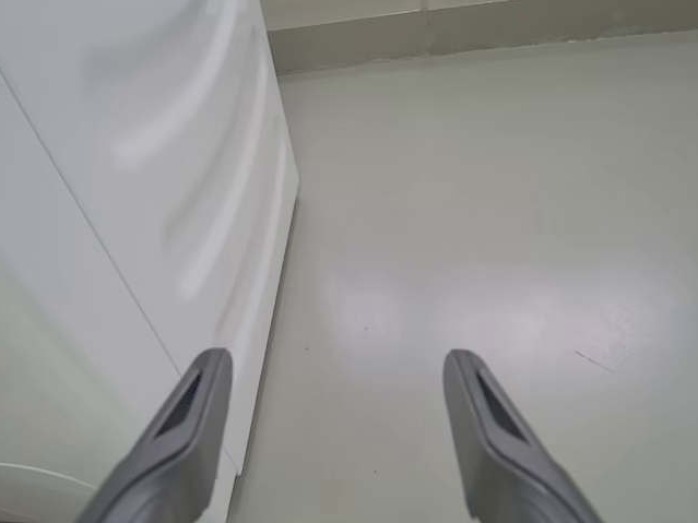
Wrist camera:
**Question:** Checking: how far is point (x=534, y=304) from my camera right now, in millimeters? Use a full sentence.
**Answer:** The estimated depth of point (x=534, y=304) from the camera is 484 mm.

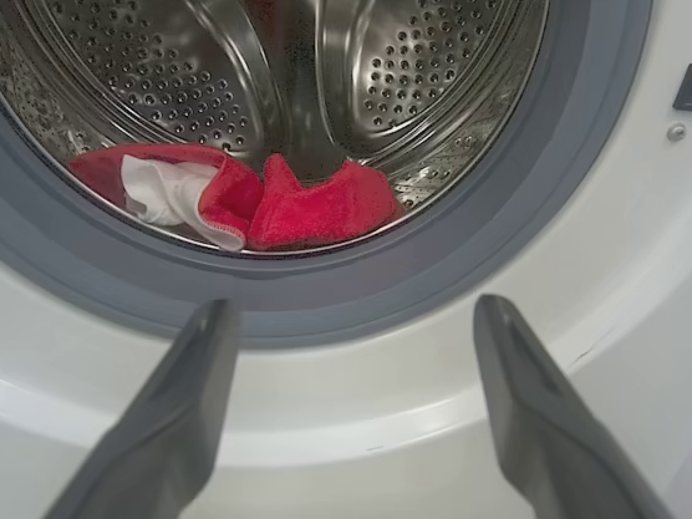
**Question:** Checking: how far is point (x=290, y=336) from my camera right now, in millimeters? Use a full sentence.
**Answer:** The estimated depth of point (x=290, y=336) from the camera is 339 mm.

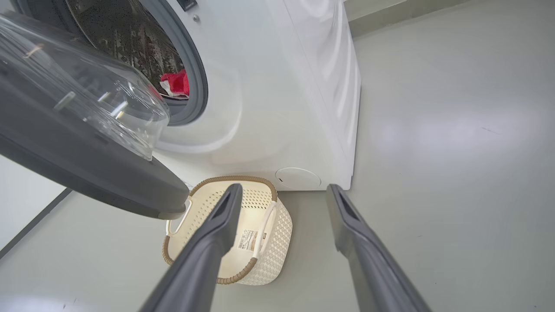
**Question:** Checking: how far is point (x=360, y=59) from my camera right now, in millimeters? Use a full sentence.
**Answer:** The estimated depth of point (x=360, y=59) from the camera is 800 mm.

